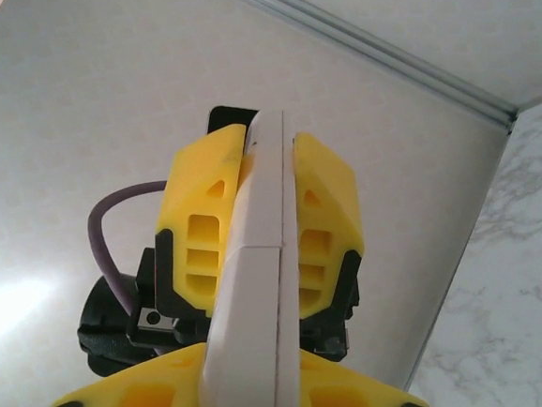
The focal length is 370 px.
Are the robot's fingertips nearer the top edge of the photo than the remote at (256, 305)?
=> no
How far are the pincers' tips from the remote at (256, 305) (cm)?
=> 3.5 cm
